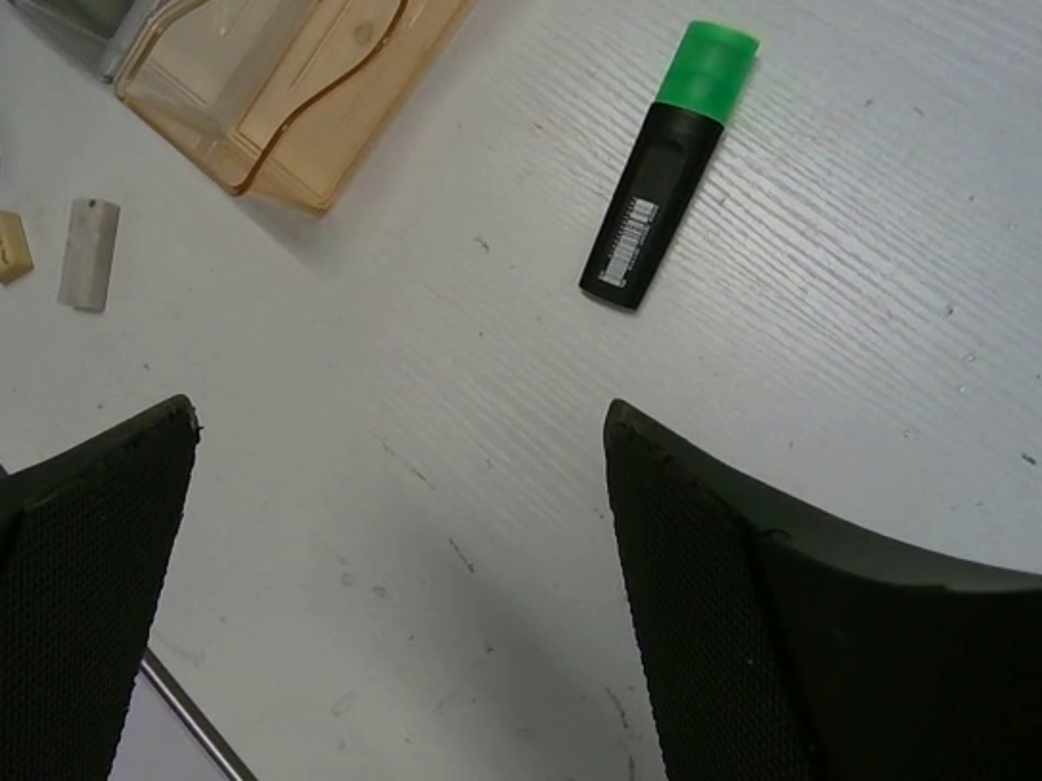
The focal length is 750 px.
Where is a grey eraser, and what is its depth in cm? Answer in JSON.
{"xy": [94, 217], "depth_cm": 36.7}
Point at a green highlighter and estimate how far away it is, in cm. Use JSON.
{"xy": [711, 64], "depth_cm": 26.1}
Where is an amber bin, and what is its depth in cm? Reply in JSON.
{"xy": [278, 64], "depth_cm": 34.6}
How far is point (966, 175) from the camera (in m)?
0.24
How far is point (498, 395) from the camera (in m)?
0.30
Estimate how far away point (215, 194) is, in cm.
35.4
